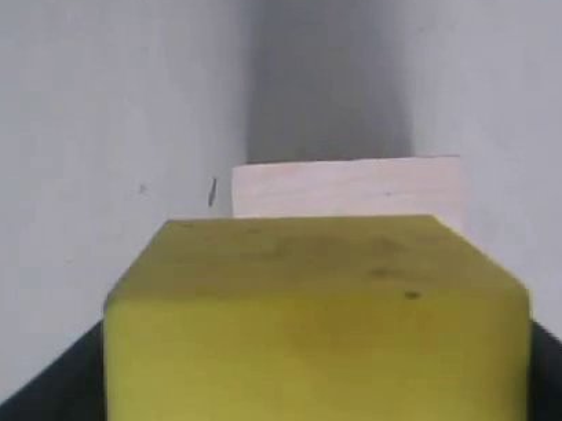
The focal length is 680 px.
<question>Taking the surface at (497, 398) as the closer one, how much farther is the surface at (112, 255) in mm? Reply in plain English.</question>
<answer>I'd say 224 mm.</answer>
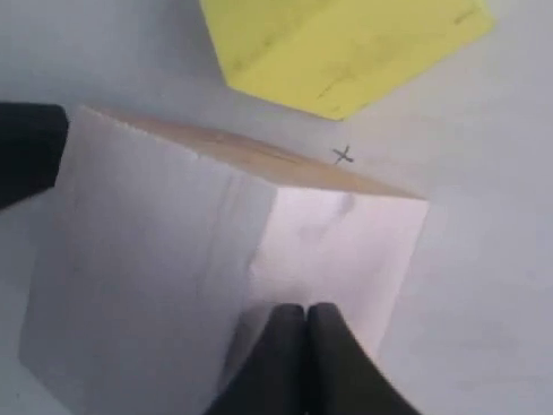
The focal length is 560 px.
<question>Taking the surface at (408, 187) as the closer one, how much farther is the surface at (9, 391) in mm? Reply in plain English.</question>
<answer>I'd say 145 mm.</answer>
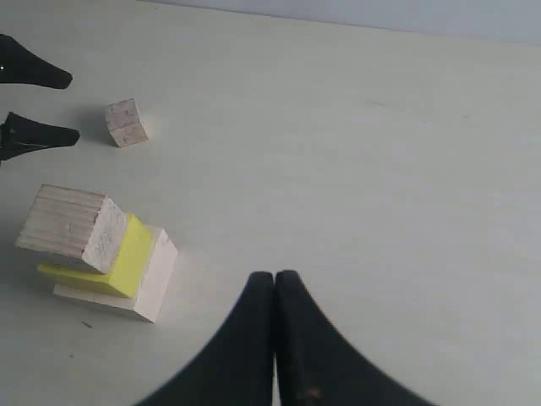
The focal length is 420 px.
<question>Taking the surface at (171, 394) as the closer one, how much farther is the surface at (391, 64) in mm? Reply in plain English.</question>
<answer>I'd say 539 mm.</answer>
